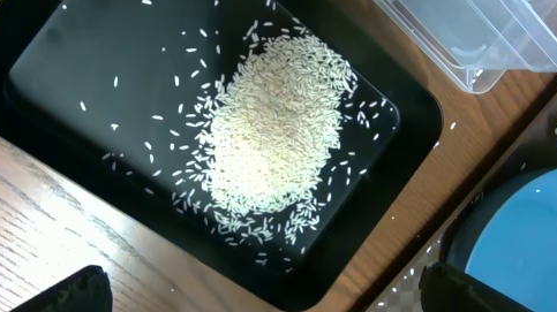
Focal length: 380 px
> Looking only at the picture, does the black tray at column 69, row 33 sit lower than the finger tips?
no
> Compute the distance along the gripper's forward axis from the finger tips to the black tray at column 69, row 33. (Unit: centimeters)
18.2
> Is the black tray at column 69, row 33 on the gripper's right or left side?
left
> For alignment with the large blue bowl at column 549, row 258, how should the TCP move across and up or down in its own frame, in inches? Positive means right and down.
[+10.6, +6.8]
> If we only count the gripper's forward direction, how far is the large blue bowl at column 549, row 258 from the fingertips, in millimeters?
200
